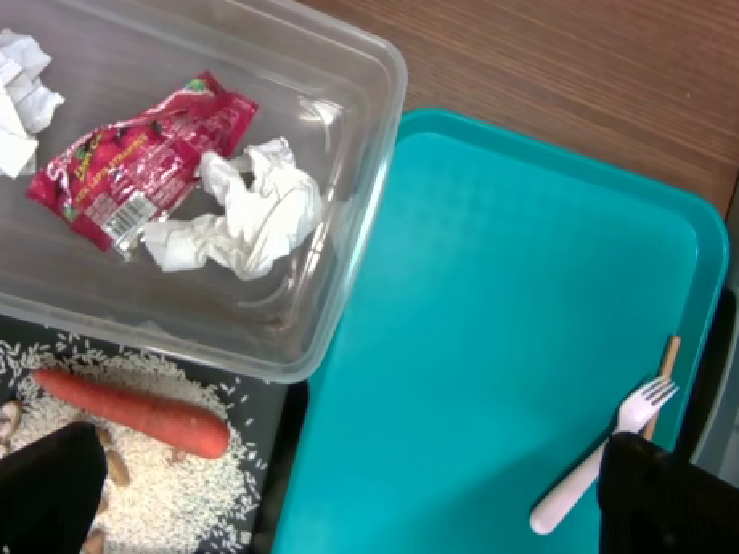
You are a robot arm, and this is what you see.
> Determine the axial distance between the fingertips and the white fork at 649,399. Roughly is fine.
26cm.
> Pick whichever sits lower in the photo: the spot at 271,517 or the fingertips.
In the photo, the spot at 271,517 appears lower than the fingertips.
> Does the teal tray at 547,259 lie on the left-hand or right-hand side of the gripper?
Pretty sure it's right.
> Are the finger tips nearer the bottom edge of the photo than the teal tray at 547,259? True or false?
True.
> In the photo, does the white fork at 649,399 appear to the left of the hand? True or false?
false
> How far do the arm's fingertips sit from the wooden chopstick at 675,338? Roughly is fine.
Roughly 42cm.
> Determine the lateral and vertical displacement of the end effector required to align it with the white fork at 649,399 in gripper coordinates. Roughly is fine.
Shift 24cm right and 21cm down.
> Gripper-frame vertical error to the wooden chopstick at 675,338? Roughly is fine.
You'd move 17cm down.
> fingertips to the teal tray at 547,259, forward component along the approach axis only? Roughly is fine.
The teal tray at 547,259 is 29cm ahead.
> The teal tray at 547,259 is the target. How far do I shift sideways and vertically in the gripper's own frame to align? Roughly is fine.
It's 15cm right and 10cm down.
